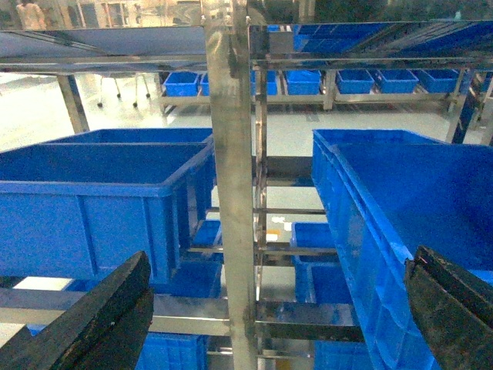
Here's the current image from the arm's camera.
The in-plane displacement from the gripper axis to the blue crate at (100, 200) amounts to 22.8 centimetres left and 17.3 centimetres down.
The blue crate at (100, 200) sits 42.1 centimetres from the gripper's fingertips.
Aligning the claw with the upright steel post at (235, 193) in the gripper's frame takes 2.6 centimetres left and 9.8 centimetres down.
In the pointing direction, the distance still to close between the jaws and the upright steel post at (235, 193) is 20.5 centimetres.
